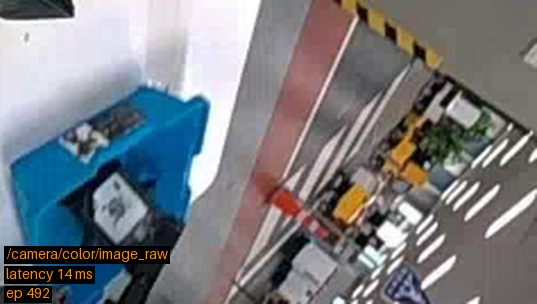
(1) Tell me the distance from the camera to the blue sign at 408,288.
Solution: approx. 4.78 meters
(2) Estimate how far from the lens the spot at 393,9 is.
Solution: approx. 2.56 meters
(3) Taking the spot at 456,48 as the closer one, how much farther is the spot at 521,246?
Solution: approx. 2.87 meters
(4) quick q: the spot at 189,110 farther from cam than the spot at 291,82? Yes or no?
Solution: no
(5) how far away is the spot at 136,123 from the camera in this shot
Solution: approx. 0.51 meters
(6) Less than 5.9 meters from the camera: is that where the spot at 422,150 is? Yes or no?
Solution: no
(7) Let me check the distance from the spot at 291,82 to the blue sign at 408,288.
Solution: approx. 2.52 meters
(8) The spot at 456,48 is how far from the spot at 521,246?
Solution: approx. 3.70 meters
